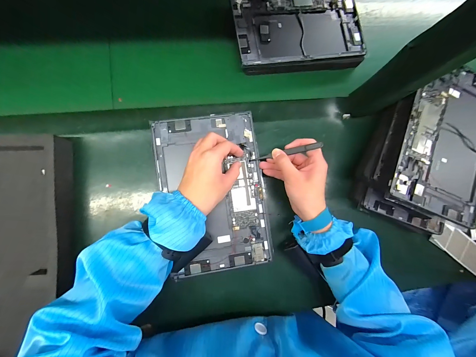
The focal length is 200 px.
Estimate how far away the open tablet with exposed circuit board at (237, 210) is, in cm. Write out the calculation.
Edge pixels: (200, 116), (222, 270)
Physical size across the view ≈ 25.7 cm
Size in pixels = sqrt((222 - 200)^2 + (270 - 116)^2) = 156 px
Depth = focal length * physical size / size in pixels = 200 * 25.7 / 156 = 32.9 cm
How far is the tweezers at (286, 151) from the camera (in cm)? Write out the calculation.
Edge pixels: (249, 160), (323, 145)
Physical size across the view ≈ 12.2 cm
Size in pixels = sqrt((323 - 249)^2 + (160 - 145)^2) = 76 px
Depth = focal length * physical size / size in pixels = 200 * 12.2 / 76 = 32.1 cm
